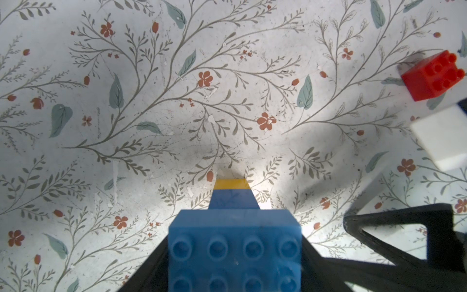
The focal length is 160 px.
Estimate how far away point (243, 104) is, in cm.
17.2
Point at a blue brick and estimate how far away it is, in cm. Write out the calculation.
Pixel: (236, 250)
Edges: (169, 250), (300, 250)
Apparent size = 300 - 169 = 131 px
Physical size ≈ 5.3 cm
Distance from the camera = focal length × physical size / apparent size = 160 × 5.3 / 131 = 6.5 cm
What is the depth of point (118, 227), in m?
0.170
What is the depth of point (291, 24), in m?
0.171
